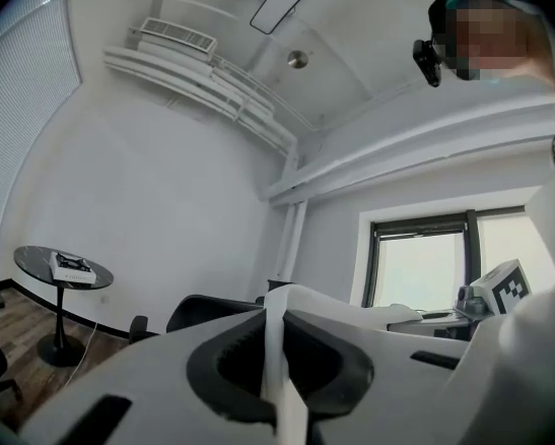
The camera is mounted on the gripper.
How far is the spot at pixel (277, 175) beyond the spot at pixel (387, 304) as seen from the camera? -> 1.24 metres
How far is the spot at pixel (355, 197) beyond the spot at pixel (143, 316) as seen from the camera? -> 0.89 metres
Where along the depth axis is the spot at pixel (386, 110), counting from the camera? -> 1.38 metres
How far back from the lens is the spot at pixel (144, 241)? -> 1.23 metres
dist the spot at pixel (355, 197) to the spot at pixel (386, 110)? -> 1.17 metres
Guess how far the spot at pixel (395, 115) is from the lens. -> 1.27 metres
